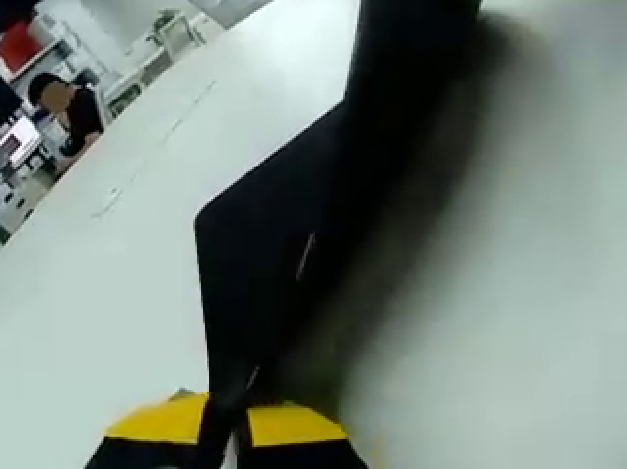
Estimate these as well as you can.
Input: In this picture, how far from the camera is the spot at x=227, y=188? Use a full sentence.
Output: The range from the camera to the spot at x=227, y=188 is 0.28 metres.
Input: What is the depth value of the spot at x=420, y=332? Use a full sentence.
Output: From where the picture was taken, the spot at x=420, y=332 is about 0.13 metres away.
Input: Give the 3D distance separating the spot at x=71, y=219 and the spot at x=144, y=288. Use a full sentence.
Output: In the real scene, the spot at x=71, y=219 and the spot at x=144, y=288 are separated by 0.35 metres, point to point.
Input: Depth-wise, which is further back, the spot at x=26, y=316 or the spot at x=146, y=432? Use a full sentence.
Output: Between the spot at x=26, y=316 and the spot at x=146, y=432, the more distant from the lens is the spot at x=26, y=316.
